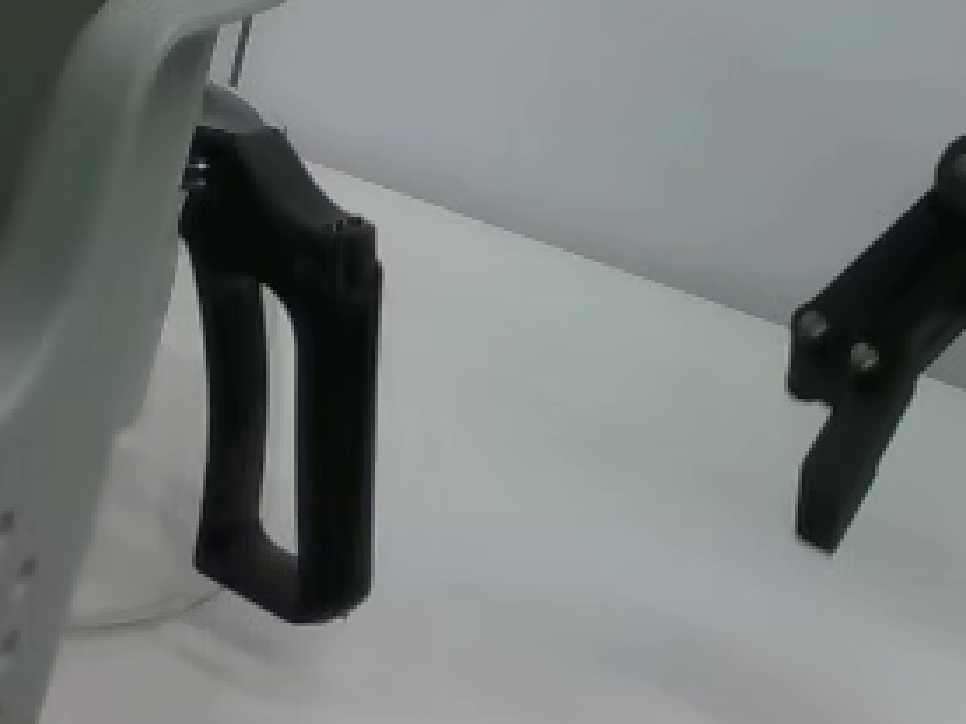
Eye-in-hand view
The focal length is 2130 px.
**Question:** How long is the black handle, as best you can tell?
a. 7.3 centimeters
b. 3.2 centimeters
c. 11.0 centimeters
d. 4.8 centimeters
**Answer:** c.

